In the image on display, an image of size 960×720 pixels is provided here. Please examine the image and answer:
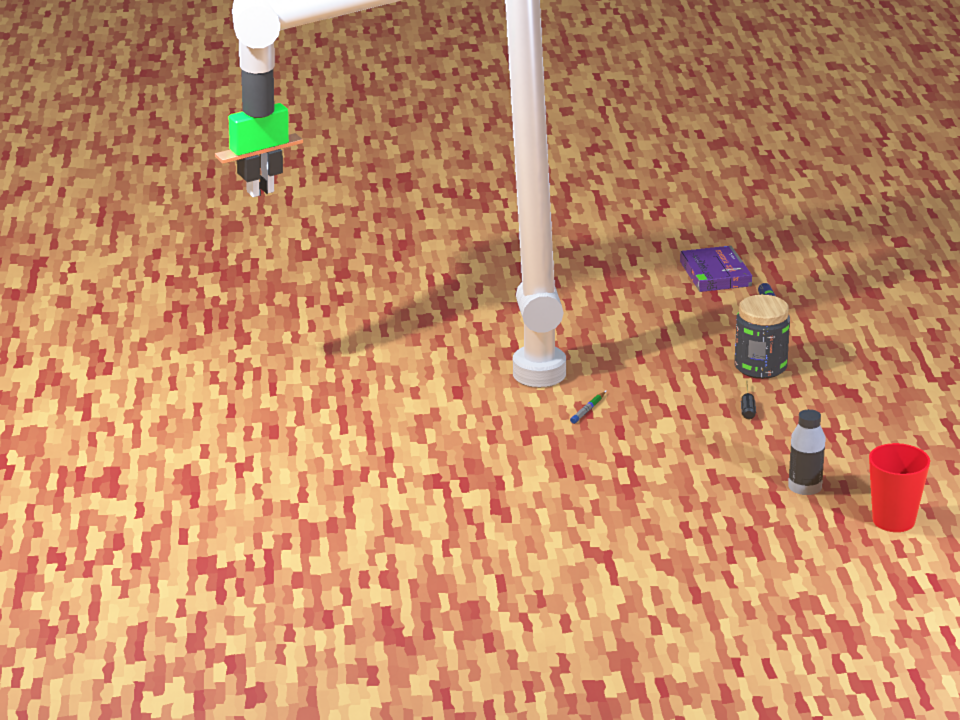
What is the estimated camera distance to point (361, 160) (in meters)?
4.122

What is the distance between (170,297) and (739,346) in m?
0.916

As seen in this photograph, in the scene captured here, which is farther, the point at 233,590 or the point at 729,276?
the point at 729,276

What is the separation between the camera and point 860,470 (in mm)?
3196

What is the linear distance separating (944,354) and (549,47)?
4.540 feet

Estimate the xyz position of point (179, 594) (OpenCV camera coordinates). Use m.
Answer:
(-0.385, 0.300, 2.954)

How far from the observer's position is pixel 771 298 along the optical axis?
3419 millimetres

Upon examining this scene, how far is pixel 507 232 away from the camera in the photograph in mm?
3861

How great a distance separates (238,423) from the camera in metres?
3.326

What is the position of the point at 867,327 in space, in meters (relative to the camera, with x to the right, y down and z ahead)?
(0.597, -0.050, 3.557)

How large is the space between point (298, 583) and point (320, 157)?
1.333m

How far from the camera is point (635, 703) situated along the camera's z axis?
2747 millimetres

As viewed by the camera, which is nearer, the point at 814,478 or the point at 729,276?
the point at 814,478

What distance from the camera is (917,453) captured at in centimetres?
306.0

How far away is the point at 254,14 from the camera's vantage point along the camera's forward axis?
305.1 cm

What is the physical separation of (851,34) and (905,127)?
0.467m

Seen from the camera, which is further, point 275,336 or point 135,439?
point 275,336
